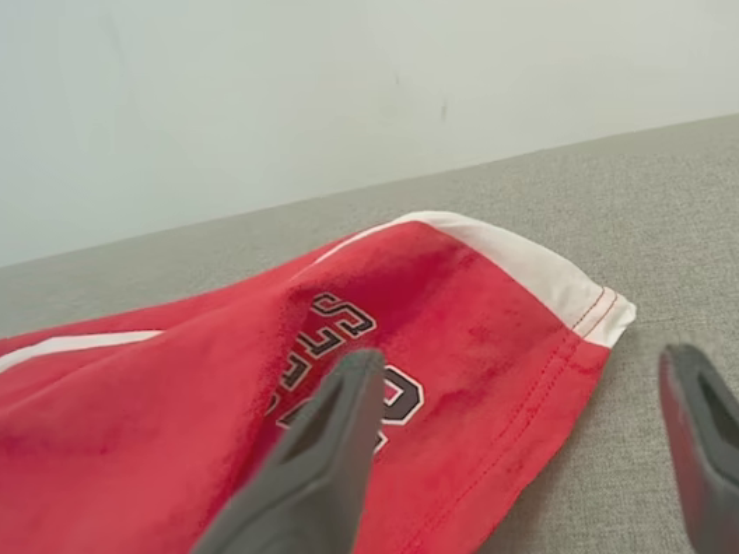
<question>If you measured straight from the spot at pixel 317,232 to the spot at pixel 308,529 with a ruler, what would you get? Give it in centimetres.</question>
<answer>36.3 centimetres</answer>
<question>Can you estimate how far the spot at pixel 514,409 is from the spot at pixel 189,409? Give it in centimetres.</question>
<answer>9.2 centimetres</answer>
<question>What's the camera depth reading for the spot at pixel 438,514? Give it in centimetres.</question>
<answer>18.0 centimetres</answer>
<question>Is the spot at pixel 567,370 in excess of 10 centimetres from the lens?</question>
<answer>yep</answer>
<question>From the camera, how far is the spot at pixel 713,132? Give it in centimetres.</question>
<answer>40.2 centimetres</answer>
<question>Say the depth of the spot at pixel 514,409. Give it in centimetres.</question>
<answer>20.8 centimetres</answer>
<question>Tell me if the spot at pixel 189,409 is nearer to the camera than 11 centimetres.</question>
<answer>nope</answer>
